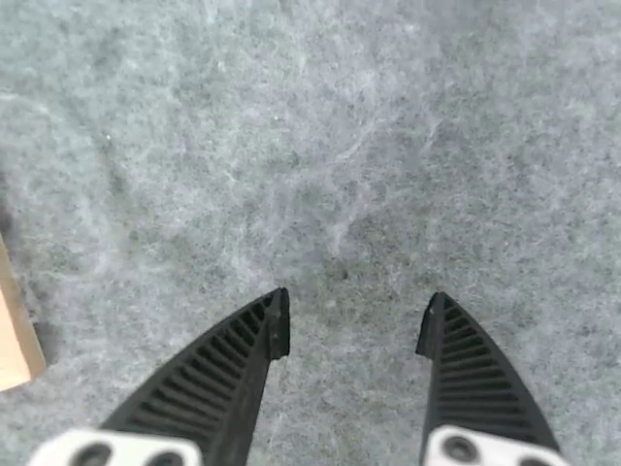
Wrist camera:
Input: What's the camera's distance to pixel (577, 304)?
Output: 158 mm.
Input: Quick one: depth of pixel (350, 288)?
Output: 153 mm.
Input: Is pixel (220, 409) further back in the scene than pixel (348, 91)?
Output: No.
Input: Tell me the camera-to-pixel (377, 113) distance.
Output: 152 mm.
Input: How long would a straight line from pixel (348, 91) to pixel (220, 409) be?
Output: 110 mm.
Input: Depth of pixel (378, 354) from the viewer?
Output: 154 mm.
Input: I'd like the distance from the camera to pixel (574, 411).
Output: 157 mm.
